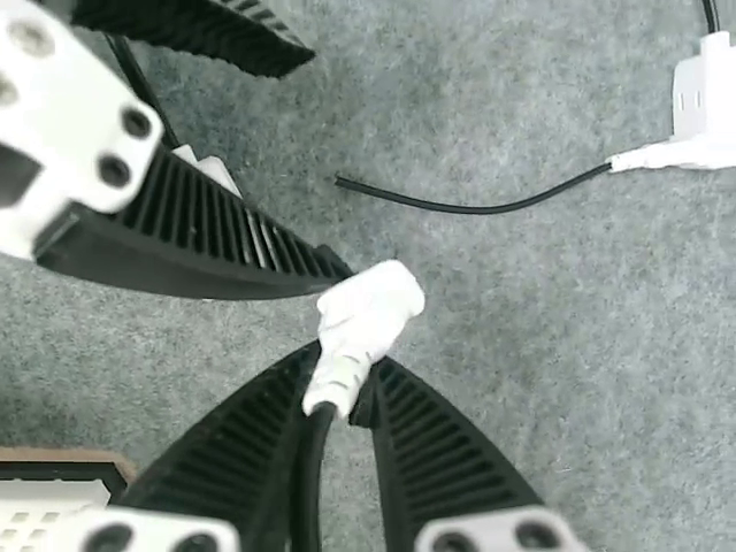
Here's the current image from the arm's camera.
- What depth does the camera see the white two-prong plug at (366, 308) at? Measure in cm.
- 11.9 cm.
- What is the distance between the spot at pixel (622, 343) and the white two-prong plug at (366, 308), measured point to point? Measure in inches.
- 7.7 in.
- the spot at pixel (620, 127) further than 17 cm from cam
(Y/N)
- Y.
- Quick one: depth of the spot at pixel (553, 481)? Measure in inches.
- 10.8 in.
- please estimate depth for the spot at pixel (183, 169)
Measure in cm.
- 10.2 cm.
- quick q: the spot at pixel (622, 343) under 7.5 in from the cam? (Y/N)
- N.
